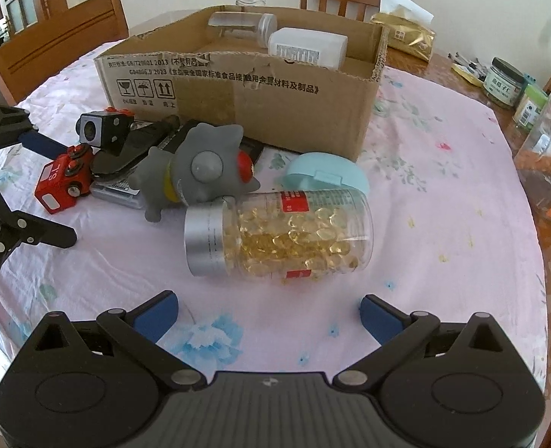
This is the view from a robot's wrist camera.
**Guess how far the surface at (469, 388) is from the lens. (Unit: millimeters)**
Approx. 43 millimeters.

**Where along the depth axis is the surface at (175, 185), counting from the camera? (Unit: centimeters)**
Approx. 15.4 centimeters.

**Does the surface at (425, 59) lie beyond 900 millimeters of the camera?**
No.

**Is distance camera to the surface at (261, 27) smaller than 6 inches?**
No.

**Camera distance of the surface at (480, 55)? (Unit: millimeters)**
Approx. 885 millimeters.

